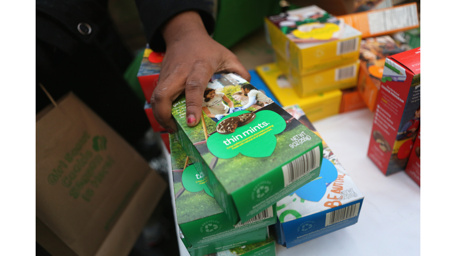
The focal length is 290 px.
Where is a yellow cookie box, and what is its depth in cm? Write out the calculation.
Position in the image: (316, 50)
Edge pixels: (273, 47), (358, 53)
Size in pixels = √((358 − 273)² + (53 − 47)²) = 85 px
True size ≈ 14.2 cm
Depth = focal length × true size / size in pixels = 290 × 14.2 / 85 = 48.4 cm
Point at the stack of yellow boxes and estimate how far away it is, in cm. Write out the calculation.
Position in the image: (311, 60)
Edge pixels: (303, 8), (320, 118)
Size in pixels = √((320 − 303)² + (118 − 8)²) = 111 px
True size ≈ 19.6 cm
Depth = focal length × true size / size in pixels = 290 × 19.6 / 111 = 51.2 cm
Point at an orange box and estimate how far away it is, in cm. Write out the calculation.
Position in the image: (384, 20)
Edge pixels: (338, 18), (417, 16)
Size in pixels = √((417 − 338)² + (18 − 16)²) = 79 px
True size ≈ 15.3 cm
Depth = focal length × true size / size in pixels = 290 × 15.3 / 79 = 56.2 cm
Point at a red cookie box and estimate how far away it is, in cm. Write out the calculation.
Position in the image: (397, 112)
Edge pixels: (386, 175), (407, 51)
Size in pixels = √((407 − 386)² + (175 − 51)²) = 126 px
True size ≈ 16.2 cm
Depth = focal length × true size / size in pixels = 290 × 16.2 / 126 = 37.3 cm
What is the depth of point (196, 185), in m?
0.33
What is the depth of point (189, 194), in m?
0.32
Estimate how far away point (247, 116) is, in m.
0.32
